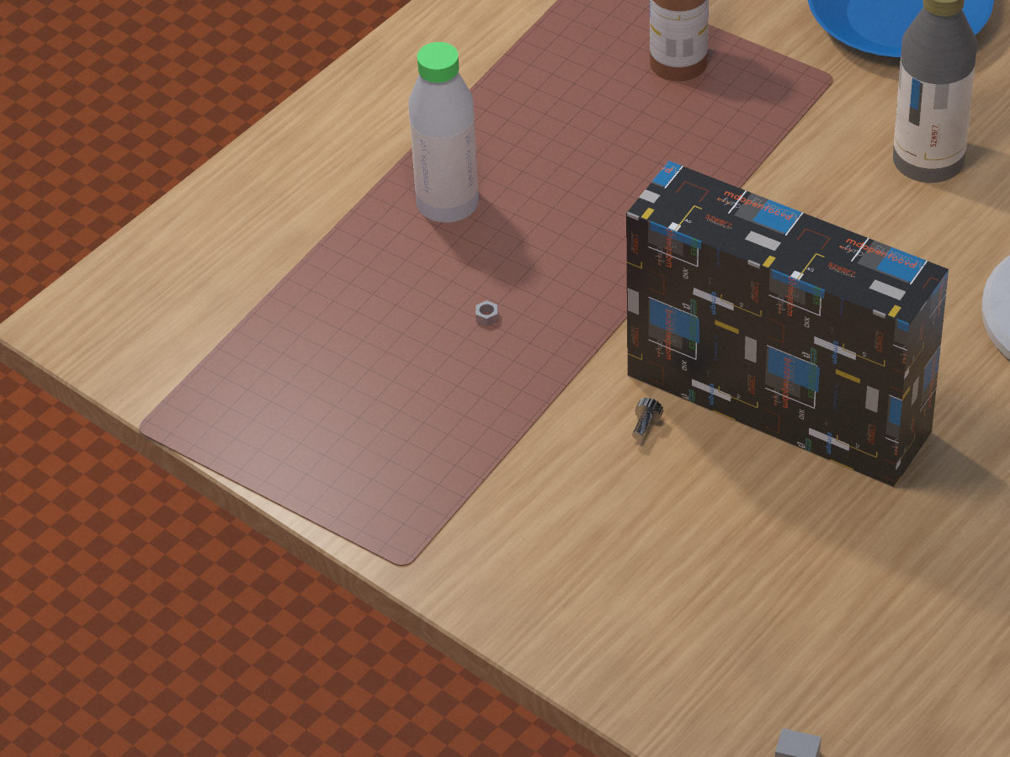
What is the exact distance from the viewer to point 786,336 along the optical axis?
207.9 centimetres

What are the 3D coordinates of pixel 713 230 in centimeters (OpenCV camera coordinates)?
(14.1, -10.1, 206.8)

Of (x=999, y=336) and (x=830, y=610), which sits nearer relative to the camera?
(x=830, y=610)

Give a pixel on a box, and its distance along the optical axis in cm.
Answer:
(784, 321), 207.0 cm

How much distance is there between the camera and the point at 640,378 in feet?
7.214

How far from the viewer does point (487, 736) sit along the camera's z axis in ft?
10.337

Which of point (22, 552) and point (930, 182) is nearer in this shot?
point (930, 182)

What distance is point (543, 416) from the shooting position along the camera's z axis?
2.182 metres

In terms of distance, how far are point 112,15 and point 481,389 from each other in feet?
6.125

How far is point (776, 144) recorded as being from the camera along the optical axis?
2.361 meters

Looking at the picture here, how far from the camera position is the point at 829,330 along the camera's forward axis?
2.051 meters

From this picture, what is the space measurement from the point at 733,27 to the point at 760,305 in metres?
0.450

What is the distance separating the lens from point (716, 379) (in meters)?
2.152

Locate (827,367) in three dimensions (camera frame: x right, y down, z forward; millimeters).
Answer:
(220, -8, 2077)

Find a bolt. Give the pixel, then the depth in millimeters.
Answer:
(646,415), 2162 millimeters

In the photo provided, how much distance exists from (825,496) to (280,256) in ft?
1.521

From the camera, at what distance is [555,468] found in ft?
7.050

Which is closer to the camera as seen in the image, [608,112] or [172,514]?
[608,112]

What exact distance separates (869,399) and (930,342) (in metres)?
0.057
